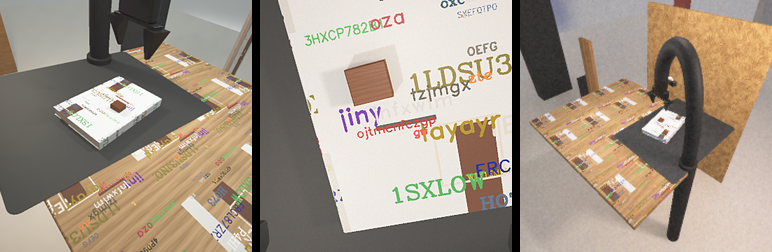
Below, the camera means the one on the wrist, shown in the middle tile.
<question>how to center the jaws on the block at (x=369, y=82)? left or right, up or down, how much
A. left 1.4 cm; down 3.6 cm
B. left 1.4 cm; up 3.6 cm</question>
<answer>B</answer>
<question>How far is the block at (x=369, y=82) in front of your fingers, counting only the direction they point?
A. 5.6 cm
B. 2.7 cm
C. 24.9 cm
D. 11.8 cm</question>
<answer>D</answer>
